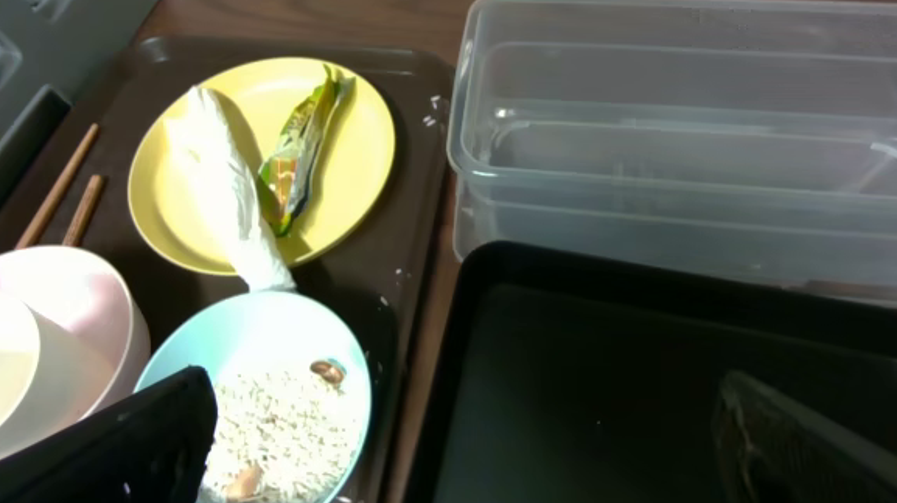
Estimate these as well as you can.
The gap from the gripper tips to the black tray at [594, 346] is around 21.5 cm.
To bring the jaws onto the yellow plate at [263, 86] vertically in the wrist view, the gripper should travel 1.0 cm up.
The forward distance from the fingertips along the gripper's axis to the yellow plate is 33.2 cm.
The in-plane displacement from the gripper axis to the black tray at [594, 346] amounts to 7.9 cm right and 11.2 cm down.
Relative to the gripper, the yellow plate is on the left.
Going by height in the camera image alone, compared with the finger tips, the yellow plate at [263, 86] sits higher.
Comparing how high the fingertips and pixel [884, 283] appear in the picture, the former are lower.
